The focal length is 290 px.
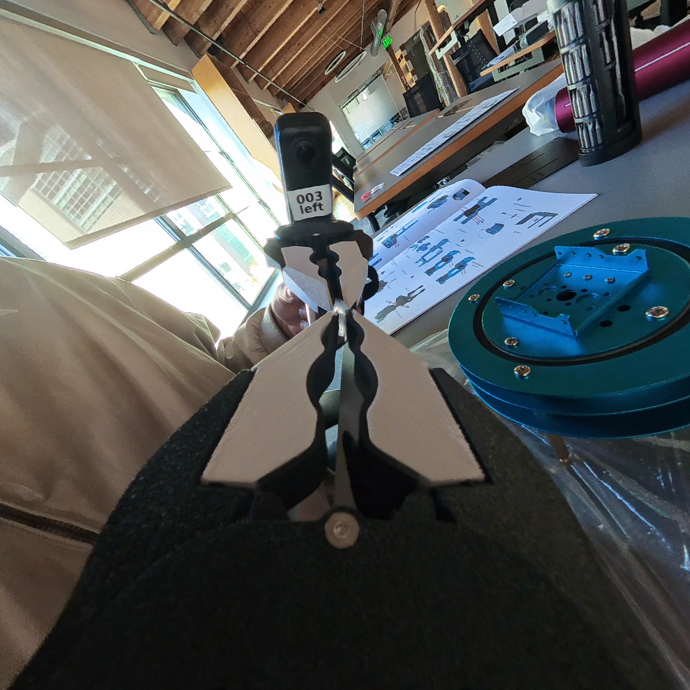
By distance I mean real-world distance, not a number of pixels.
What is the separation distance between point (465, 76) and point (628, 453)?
4969mm

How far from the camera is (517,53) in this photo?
6.991 ft

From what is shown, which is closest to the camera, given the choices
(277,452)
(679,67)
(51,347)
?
(277,452)

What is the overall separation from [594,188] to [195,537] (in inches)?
17.89

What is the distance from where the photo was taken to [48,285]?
0.293 meters

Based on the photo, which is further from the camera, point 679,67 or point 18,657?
point 679,67

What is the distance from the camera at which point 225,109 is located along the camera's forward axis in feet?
13.075

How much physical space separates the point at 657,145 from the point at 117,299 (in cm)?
61.1

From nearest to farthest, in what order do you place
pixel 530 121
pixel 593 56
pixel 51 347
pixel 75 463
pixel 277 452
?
pixel 277 452
pixel 75 463
pixel 51 347
pixel 593 56
pixel 530 121

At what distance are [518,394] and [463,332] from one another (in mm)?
50

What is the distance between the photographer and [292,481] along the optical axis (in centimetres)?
6.8

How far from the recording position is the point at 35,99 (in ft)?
5.806

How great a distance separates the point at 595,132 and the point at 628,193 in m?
0.110

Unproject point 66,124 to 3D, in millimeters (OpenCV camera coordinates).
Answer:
(-1807, -1429, 1894)

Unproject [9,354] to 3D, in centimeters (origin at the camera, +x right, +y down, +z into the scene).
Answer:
(-28.0, 0.8, 24.5)

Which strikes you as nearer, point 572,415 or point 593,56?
point 572,415

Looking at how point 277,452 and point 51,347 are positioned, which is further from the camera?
point 51,347

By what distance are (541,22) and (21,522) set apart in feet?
10.904

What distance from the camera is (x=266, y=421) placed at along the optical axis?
0.077 meters

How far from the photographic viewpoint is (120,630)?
0.041m

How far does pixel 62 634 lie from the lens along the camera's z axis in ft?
0.143

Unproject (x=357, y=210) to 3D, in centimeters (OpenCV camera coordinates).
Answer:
(4.3, -49.9, 108.5)

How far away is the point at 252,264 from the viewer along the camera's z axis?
11.730ft
